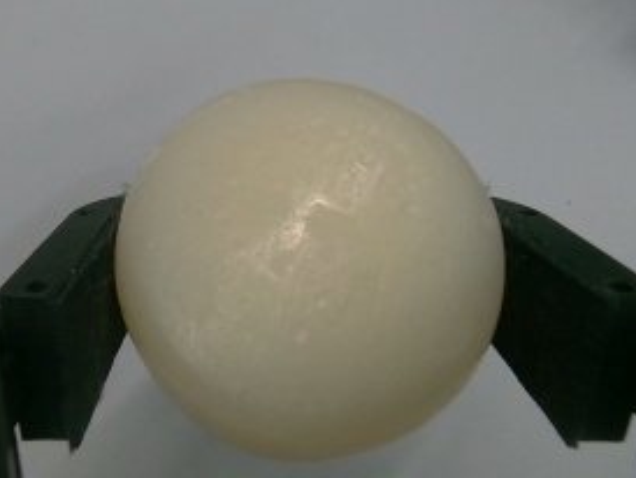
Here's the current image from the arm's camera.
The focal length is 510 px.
### Width across the cream egg-shaped ball at (x=309, y=240), please. (in cm) Round it.
6 cm

